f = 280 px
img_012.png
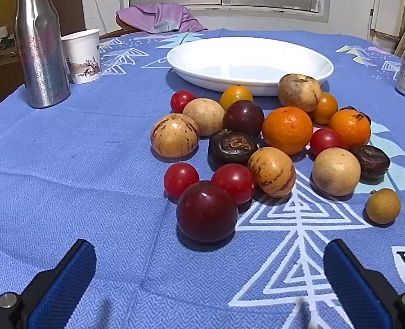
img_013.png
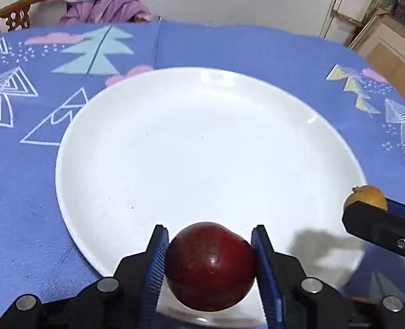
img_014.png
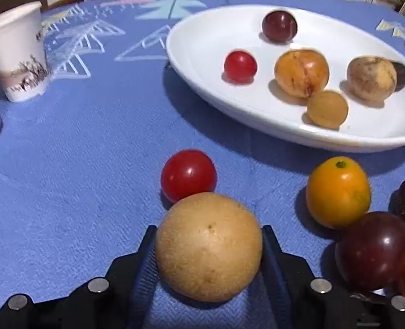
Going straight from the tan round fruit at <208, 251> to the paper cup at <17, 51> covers 0.232m.
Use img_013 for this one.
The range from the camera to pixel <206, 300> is 0.100m.
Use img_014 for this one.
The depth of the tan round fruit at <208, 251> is 0.094m.
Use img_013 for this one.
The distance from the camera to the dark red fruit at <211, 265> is 0.098m.
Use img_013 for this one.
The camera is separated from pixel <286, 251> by 0.193m.
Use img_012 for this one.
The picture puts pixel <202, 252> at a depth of 0.172m.
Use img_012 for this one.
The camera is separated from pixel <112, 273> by 0.157m.
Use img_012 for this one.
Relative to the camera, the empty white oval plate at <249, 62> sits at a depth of 0.454m.
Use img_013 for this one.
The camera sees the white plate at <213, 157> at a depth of 0.248m.
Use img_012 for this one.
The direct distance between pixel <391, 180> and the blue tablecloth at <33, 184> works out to 0.335m.
